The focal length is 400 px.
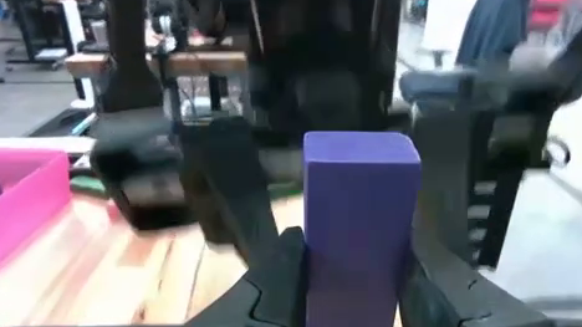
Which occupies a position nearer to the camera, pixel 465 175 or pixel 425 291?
pixel 425 291

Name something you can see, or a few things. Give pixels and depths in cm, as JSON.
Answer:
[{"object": "small flat solid-blue rectangular block", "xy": [360, 244], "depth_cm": 9.3}]

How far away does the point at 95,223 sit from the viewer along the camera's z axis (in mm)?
511

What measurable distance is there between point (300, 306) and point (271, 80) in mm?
100

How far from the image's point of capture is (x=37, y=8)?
16.187 feet

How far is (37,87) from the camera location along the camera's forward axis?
432.1 centimetres

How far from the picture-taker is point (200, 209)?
146mm

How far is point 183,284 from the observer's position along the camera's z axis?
40.5 cm

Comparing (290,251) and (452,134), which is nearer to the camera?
(290,251)

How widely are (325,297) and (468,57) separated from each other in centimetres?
239.9

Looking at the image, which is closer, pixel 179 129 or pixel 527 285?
pixel 179 129

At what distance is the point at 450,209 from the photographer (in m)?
0.137

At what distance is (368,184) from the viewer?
88 millimetres

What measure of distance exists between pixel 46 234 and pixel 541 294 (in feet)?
5.552

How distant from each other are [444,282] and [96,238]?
48.9 centimetres

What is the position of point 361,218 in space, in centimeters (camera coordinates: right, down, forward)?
(1.6, 1.2, 9.1)

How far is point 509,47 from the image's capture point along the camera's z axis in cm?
199.5

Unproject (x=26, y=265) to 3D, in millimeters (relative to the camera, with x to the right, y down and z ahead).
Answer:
(-281, 109, 436)
